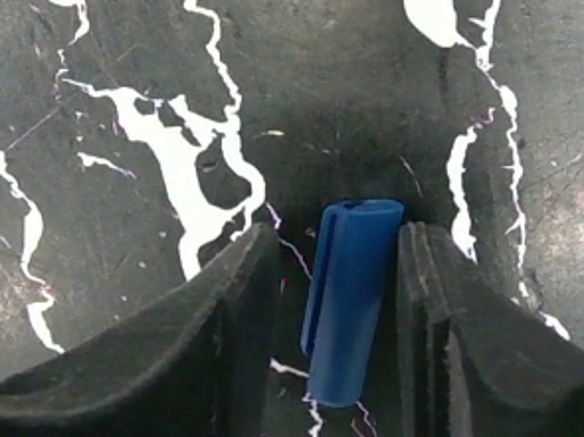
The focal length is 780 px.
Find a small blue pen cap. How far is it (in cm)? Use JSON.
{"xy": [359, 232], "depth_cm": 14.4}
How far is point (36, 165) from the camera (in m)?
0.154
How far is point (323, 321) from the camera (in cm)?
15.0
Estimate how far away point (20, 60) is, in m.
0.150
